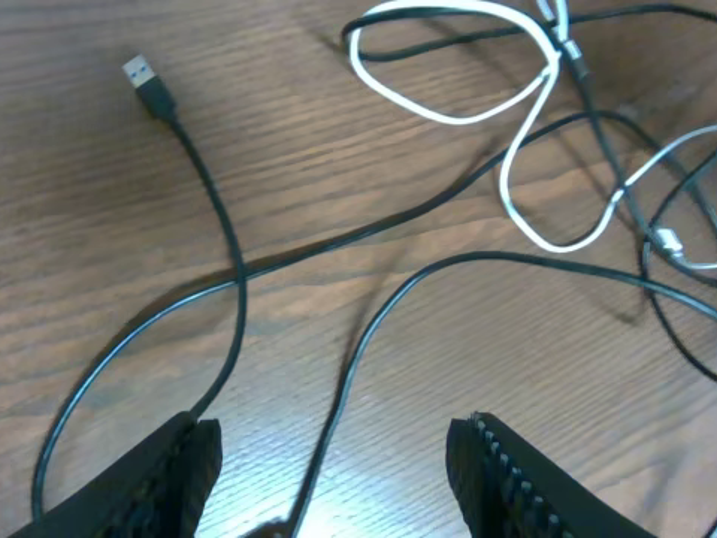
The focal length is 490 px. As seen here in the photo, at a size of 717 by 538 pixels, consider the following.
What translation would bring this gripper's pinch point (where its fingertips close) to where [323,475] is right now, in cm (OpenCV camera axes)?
(-1.4, 7.7, 16.3)

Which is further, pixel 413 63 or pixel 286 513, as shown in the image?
pixel 413 63

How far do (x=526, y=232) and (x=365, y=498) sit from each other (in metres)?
0.19

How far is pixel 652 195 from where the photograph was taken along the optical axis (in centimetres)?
36.0

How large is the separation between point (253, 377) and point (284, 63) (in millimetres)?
184

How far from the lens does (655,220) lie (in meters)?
0.35

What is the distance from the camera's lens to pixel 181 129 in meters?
0.26

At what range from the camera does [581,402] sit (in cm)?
31.4

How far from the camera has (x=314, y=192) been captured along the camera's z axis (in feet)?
0.92

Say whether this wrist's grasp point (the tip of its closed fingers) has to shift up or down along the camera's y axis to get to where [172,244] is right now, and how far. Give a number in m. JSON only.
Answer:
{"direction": "up", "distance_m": 0.047}

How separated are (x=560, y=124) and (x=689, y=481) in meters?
0.26

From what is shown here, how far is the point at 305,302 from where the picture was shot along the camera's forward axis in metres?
0.27

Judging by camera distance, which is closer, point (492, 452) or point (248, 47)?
point (492, 452)

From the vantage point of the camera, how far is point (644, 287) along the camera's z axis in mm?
343

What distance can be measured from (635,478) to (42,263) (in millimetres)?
372

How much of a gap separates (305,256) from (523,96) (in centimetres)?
19.2

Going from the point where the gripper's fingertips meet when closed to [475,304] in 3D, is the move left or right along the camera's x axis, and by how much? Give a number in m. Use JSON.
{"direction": "right", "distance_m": 0.077}

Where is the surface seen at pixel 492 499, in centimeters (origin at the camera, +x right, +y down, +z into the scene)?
(2.2, 3.9, 8.3)

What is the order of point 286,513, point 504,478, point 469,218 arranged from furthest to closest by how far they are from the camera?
1. point 469,218
2. point 286,513
3. point 504,478

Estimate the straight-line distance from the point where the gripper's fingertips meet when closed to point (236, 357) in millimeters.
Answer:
169

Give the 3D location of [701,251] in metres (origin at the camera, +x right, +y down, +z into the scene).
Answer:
(0.251, -0.013, 0.365)

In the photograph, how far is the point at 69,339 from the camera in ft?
0.76

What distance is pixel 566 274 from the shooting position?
32.6 centimetres

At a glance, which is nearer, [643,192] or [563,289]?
[563,289]

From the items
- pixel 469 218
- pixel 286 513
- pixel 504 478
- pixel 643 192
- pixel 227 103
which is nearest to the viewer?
pixel 504 478

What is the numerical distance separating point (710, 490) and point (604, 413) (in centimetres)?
9.8

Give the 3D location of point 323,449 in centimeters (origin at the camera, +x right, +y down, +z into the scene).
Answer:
(-1.9, 9.6, 25.9)
